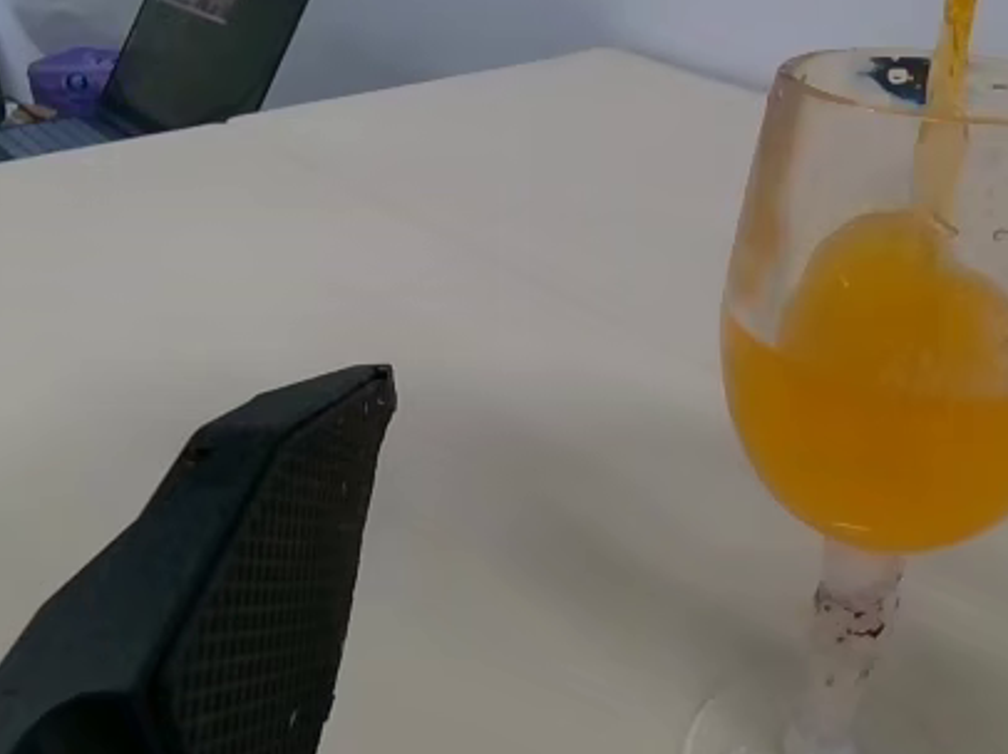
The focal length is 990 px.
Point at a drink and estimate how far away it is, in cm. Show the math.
Location: (892, 425)
Edge pixels: (802, 278), (990, 528)
Span in pixels = √((990 − 802)² + (528 − 278)²) = 313 px
True span ≈ 5.6 cm
Distance from the camera = focal length × true span / span in pixels = 990 × 5.6 / 313 = 17.7 cm
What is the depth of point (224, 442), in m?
0.08
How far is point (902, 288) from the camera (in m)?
0.16
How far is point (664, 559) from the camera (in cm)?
31.2
